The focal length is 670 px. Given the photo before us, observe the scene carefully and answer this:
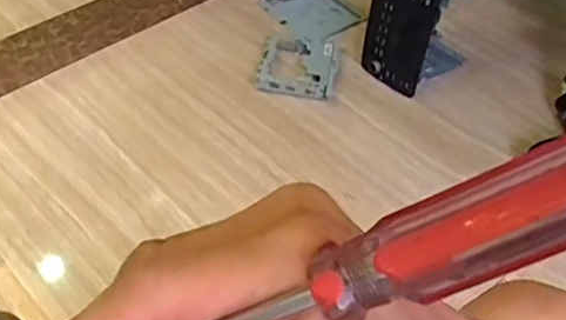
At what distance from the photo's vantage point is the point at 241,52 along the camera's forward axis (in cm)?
119.6

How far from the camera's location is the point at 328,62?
1.154 meters

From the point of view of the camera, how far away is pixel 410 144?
1.083 meters

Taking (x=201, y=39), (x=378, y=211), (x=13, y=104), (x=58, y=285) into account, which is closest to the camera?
(x=58, y=285)

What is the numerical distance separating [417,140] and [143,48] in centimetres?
51.3

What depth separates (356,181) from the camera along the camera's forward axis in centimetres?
103.1

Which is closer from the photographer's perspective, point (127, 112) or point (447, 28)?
point (127, 112)

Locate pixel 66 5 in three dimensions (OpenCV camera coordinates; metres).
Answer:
(-0.421, -0.300, 1.278)

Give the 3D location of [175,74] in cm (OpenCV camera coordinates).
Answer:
(-18.9, -15.0, 116.4)

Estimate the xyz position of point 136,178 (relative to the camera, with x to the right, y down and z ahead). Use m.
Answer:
(-0.223, 0.028, 1.010)

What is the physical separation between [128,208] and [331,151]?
331 mm

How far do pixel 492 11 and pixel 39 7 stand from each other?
34.15 inches

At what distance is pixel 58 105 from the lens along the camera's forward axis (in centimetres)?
110.6

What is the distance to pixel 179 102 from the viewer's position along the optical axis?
3.698 ft

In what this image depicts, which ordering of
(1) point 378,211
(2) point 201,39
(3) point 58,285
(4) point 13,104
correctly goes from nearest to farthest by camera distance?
(3) point 58,285 → (1) point 378,211 → (4) point 13,104 → (2) point 201,39

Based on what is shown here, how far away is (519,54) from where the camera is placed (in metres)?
1.201

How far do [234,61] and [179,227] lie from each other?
35.9 centimetres

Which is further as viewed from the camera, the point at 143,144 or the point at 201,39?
the point at 201,39

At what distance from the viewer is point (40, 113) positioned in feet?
3.589

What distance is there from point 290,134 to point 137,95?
272mm

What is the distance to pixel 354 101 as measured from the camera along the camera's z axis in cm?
114.0

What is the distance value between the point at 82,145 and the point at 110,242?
0.639 ft

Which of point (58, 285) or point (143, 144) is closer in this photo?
point (58, 285)
